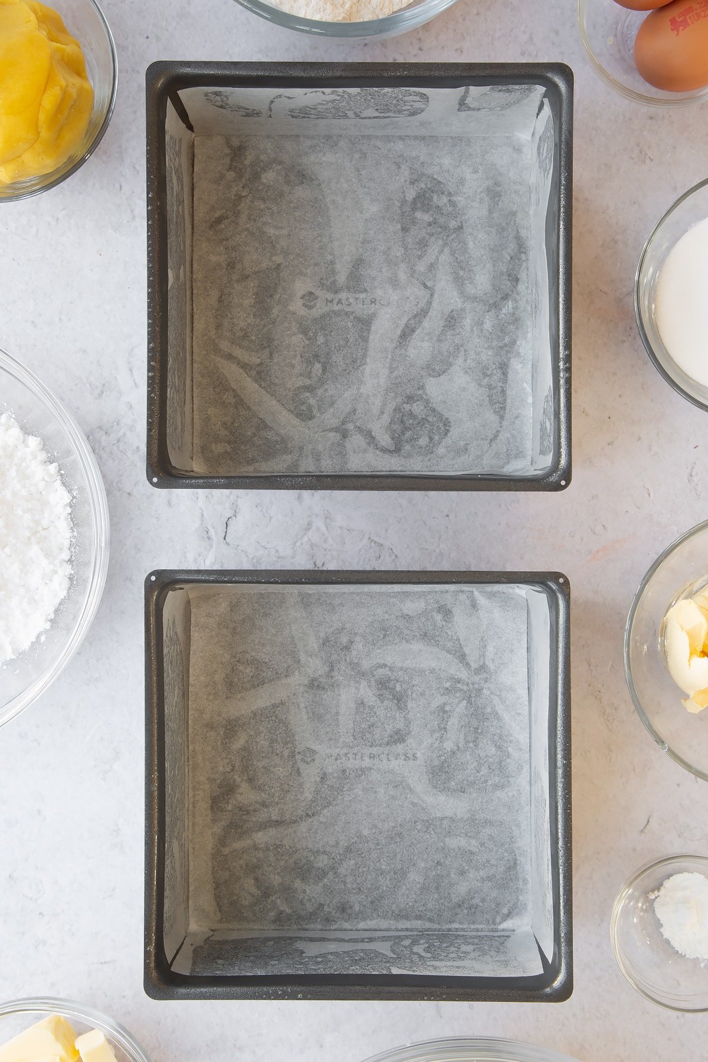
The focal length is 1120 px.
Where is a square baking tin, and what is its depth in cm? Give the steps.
Location: (360, 276)
Endpoints: (328, 66), (389, 487)
Span in the image = √((389 − 328)² + (487 − 66)²) = 425 px
True span ≈ 22.7 cm
Depth = focal length × true span ÷ span in the image = 1120 × 22.7 ÷ 425 = 59.8 cm
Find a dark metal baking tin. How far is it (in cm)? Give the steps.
Location: (353, 76)
Endpoints: (333, 488), (365, 64)
Span in the image = √((365 − 333)² + (488 − 64)²) = 425 px
True span ≈ 20.4 cm
Depth = focal length × true span ÷ span in the image = 1120 × 20.4 ÷ 425 = 53.8 cm
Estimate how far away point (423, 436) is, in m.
0.60
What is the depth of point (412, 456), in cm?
60.4
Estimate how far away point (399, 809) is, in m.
0.61
